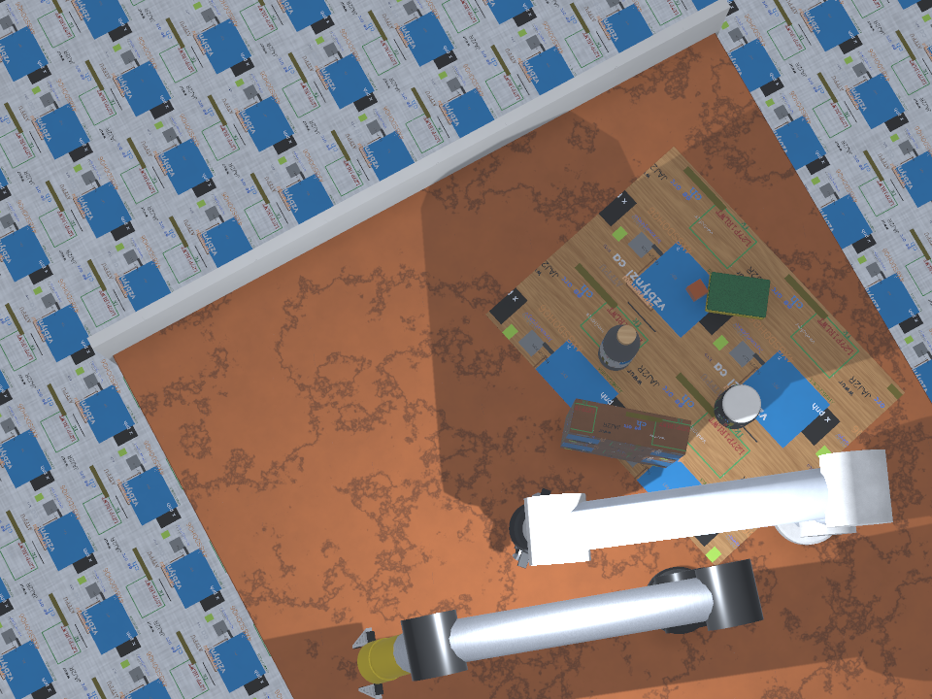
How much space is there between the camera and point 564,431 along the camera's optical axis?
10.242 ft

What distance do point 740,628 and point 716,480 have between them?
0.832 feet

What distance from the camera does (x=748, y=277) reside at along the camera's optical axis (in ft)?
10.509

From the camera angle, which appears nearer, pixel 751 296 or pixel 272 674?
pixel 751 296

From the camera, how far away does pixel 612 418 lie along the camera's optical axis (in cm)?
290.3

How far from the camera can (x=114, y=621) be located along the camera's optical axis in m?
3.942

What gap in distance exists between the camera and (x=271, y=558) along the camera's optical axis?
3.168m

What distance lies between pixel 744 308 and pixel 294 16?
142.5 cm

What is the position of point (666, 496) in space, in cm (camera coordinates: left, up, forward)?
(-28.2, -20.7, 262.4)

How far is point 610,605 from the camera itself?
9.141 ft

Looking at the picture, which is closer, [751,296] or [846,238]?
[751,296]

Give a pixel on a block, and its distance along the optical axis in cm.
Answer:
(697,289), 320.2 cm

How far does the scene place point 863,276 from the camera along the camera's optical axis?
4043 millimetres

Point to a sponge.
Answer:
(737,295)

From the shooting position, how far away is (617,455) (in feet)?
10.276

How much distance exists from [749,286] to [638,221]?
0.736ft

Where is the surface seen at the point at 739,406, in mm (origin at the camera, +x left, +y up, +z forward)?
(-454, -94, 3097)

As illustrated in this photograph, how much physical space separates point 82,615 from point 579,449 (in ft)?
4.399
